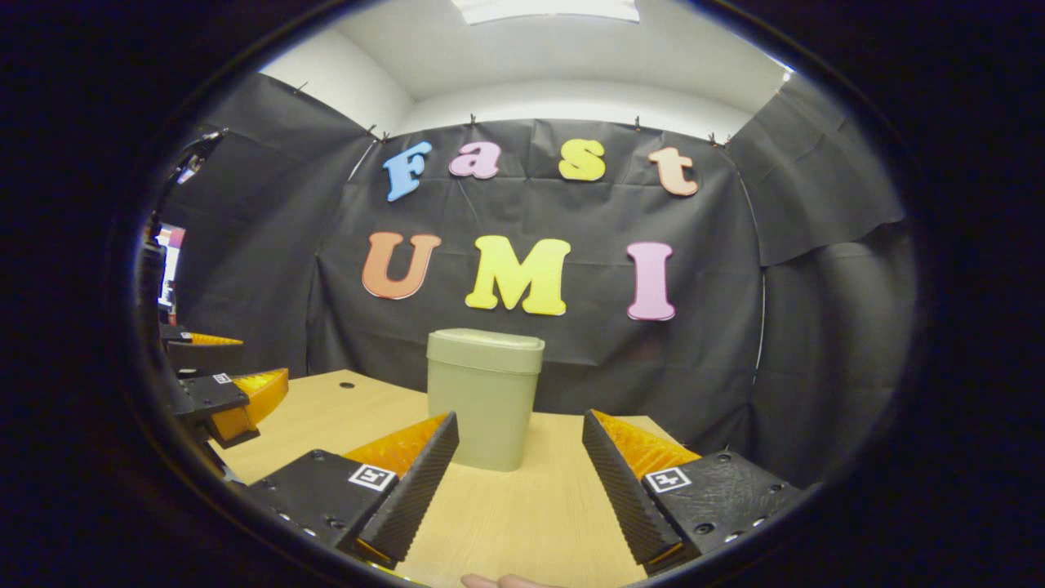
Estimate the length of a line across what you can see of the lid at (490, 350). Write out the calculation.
True size ≈ 19.0 cm
Opposite edges: (428, 342), (542, 357)
Size in the image = sqrt((542 - 428)^2 + (357 - 342)^2) = 115 px
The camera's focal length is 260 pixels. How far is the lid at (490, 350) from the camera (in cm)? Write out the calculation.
Distance from the camera = focal length * true size / size in the image = 260 * 19.0 / 115 = 43.0 cm
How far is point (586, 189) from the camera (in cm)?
89.9
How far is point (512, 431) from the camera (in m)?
0.405
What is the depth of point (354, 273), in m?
0.877
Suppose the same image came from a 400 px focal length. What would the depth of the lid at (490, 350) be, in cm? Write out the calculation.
Distance from the camera = focal length * true size / size in the image = 400 * 19.0 / 115 = 66.1 cm
